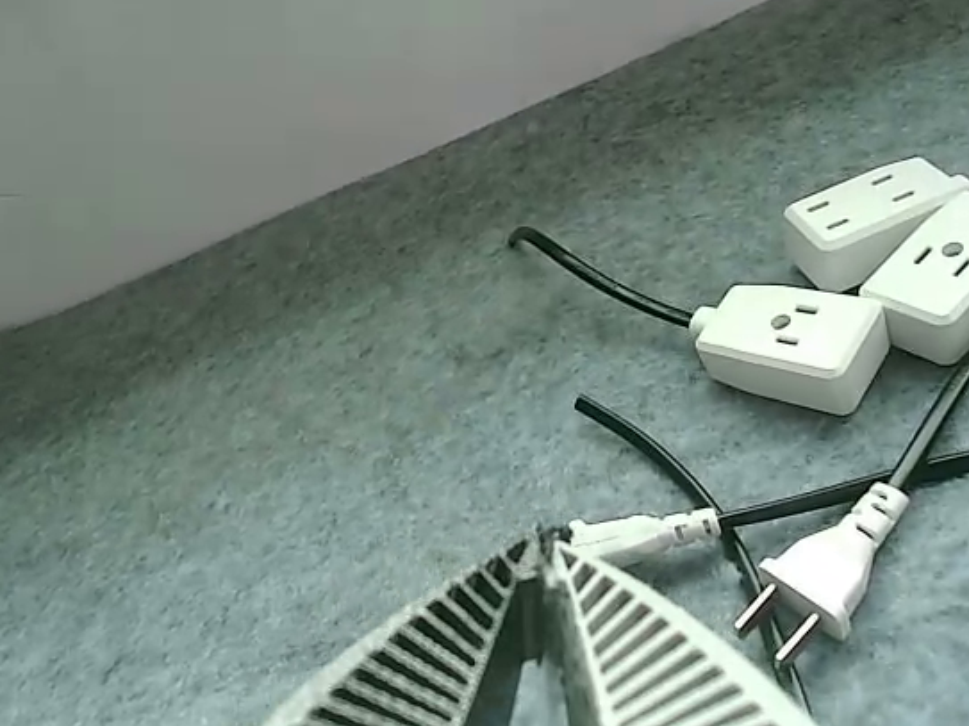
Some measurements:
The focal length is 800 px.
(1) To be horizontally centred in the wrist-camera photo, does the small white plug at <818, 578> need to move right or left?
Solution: left
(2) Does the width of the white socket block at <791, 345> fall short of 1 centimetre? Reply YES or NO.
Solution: NO
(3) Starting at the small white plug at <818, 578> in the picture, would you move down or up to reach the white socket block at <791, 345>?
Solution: up
